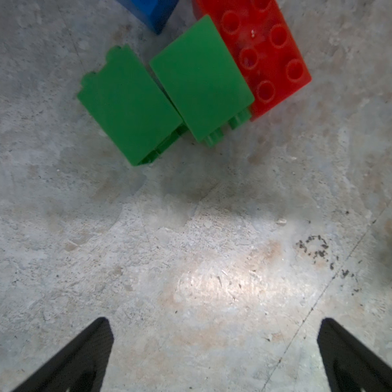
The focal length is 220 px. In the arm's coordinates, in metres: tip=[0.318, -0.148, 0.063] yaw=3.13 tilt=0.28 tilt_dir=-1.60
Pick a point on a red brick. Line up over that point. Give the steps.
Red brick: pixel (264, 58)
Where the gripper would land: (214, 264)
Offset right in the image ≈ 0.024 m
Offset up in the image ≈ 0.110 m
Image right, in the arm's axes = (cos(yaw), sin(yaw)) = (cos(3.13), sin(3.13)) = (-1.000, 0.012)
Image up, in the arm's axes = (-sin(yaw), cos(yaw)) = (-0.012, -1.000)
Move = offset right × image right + offset up × image up = 0.024 × (-1.000, 0.012) + 0.110 × (-0.012, -1.000) = (-0.025, -0.110) m
New position = tip + move = (0.318, -0.148) + (-0.025, -0.110) = (0.293, -0.258) m
Distance to move = √((-0.025)² + (-0.110)²) = 0.113 m
Lined up before the move (within 0.02 m)? 0.113 ≥ 0.02, so no
